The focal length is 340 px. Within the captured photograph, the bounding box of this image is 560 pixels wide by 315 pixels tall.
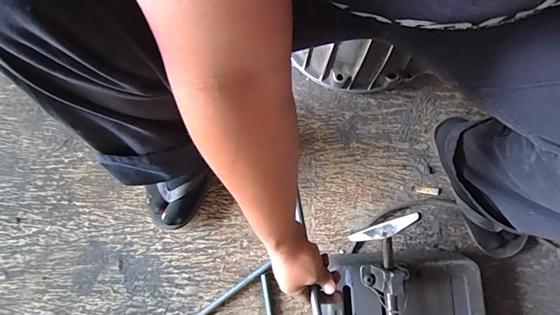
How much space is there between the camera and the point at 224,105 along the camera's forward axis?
25.2 cm

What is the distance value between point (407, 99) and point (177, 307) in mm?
571

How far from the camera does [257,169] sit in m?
0.30

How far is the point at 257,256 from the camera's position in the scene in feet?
2.03

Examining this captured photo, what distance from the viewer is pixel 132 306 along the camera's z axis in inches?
23.71

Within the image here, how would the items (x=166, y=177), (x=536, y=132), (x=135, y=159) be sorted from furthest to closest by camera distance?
(x=166, y=177), (x=135, y=159), (x=536, y=132)

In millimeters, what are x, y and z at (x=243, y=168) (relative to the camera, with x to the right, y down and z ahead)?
(-32, 10, 296)

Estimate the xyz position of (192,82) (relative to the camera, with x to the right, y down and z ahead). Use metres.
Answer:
(-0.061, -0.052, 0.239)

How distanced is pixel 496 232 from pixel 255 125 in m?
0.54

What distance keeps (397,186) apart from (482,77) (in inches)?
12.26

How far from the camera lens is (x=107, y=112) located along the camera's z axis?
324 millimetres

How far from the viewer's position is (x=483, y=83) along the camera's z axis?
1.197ft

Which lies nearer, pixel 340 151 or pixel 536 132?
pixel 536 132

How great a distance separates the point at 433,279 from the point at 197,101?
1.614 ft

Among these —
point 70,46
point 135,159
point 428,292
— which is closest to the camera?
point 70,46

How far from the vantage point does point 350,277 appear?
21.51 inches

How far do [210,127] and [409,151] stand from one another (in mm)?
488

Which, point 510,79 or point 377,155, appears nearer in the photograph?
point 510,79

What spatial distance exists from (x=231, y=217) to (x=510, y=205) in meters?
0.43

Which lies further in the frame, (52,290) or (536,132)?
(52,290)

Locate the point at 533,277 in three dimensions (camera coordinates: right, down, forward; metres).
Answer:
(0.460, 0.218, 0.623)

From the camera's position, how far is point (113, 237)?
0.62 metres

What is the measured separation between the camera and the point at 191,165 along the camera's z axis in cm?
48.1
